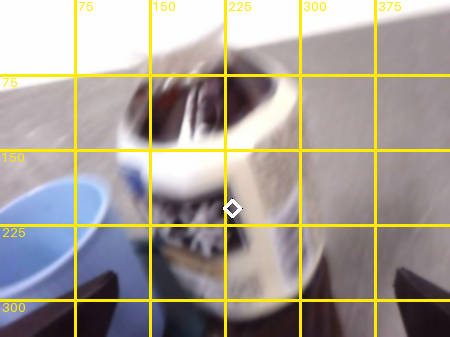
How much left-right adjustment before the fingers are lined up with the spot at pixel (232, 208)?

0.8 cm to the left

